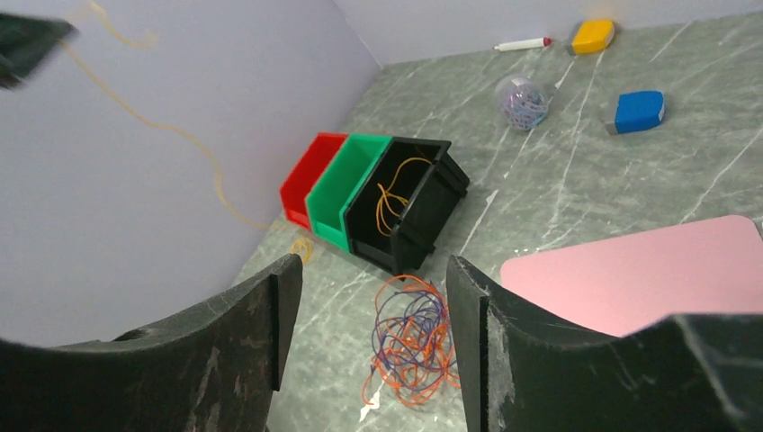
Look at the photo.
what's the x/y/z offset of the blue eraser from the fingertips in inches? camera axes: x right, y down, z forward (10.7, -5.0, 10.4)
